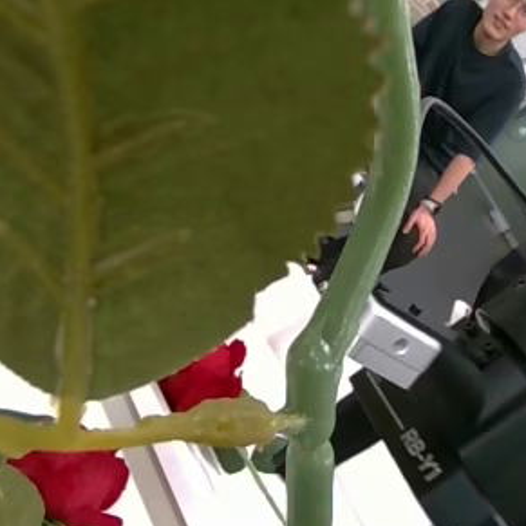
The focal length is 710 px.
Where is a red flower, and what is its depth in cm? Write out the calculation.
Location: (221, 371)
Endpoints: (167, 402), (243, 364)
Size in the image = sqrt((243 - 167)**2 + (402 - 364)**2) = 85 px
Physical size ~ 7.2 cm
Distance from the camera = focal length * physical size / size in the image = 710 * 7.2 / 85 = 60.1 cm
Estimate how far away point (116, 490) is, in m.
0.47
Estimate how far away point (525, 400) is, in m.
0.29
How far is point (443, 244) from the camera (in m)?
4.52
